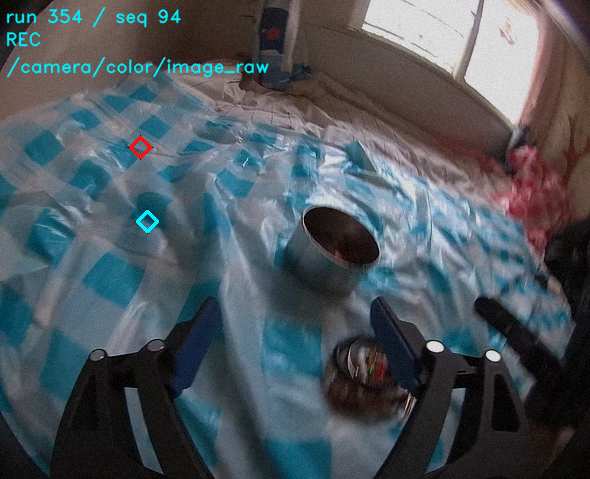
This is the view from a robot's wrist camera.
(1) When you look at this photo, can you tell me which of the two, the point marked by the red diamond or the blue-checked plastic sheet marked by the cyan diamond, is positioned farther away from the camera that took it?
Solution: point marked by the red diamond
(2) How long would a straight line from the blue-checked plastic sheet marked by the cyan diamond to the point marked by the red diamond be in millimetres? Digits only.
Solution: 191
